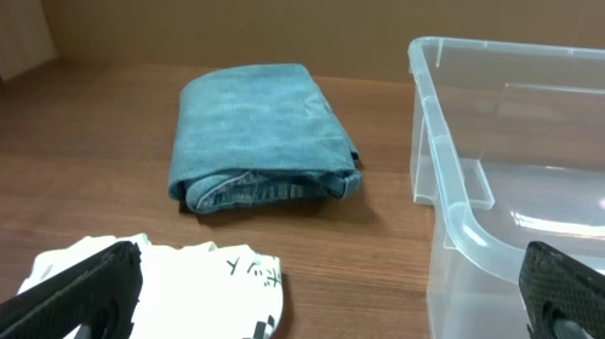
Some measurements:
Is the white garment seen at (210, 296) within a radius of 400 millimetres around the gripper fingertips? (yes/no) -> Yes.
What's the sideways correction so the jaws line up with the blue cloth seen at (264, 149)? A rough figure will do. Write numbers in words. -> Left: sixty-two millimetres.
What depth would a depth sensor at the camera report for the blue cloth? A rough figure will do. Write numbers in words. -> Three hundred fifty-three millimetres.
